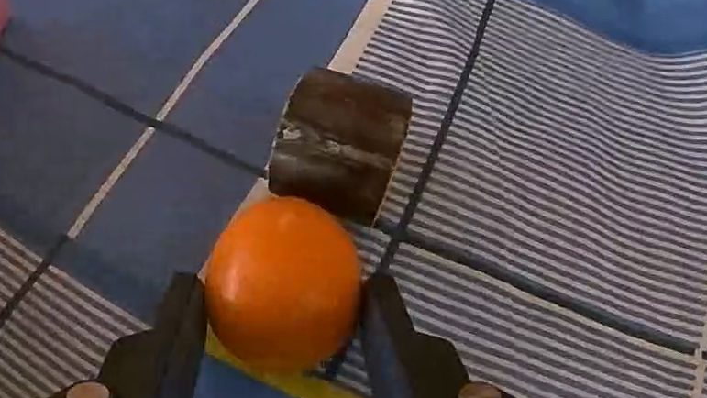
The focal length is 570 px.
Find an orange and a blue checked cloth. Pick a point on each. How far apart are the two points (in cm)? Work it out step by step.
Orange: at (281, 279), depth ≈ 10.9 cm
Blue checked cloth: at (683, 188), depth ≈ 14.1 cm
Gap across the image ≈ 12.4 cm
Depth gap = 14.1 − 10.9 = 3.2 cm
Straight-line distance = √(gap across the image² + depth gap²) = √(12.4² + 3.2²) = 12.8 cm
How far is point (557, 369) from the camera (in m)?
0.119
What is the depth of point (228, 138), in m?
0.161
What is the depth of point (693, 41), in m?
0.163
